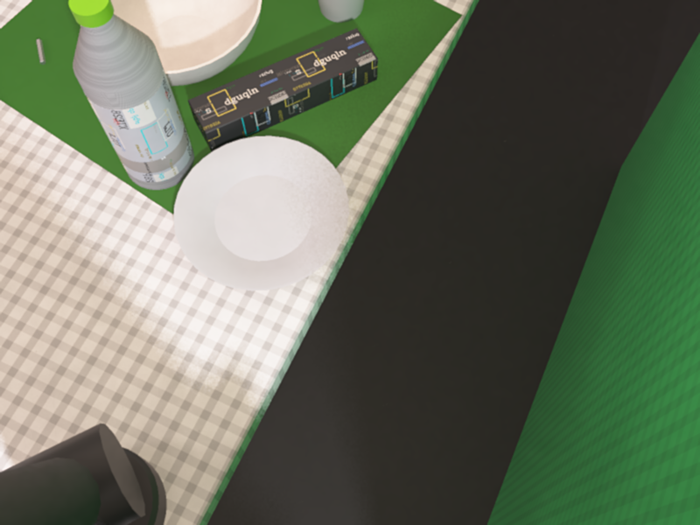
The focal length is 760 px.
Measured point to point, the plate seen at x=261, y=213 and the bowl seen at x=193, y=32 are 0.241m apart.
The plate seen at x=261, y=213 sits 0.740m from the camera.
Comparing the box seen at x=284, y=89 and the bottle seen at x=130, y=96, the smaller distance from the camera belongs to the bottle.
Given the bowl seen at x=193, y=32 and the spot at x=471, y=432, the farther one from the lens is the spot at x=471, y=432.
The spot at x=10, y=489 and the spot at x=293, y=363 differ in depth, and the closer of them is the spot at x=10, y=489.
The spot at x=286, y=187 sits 0.751m from the camera.
